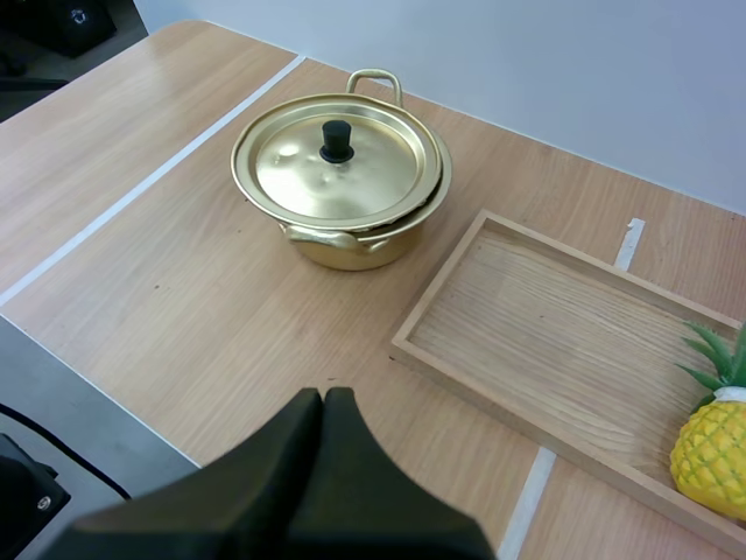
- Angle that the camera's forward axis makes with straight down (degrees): 34
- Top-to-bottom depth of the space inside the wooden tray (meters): 0.016
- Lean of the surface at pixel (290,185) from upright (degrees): 85
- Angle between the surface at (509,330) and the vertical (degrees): 90
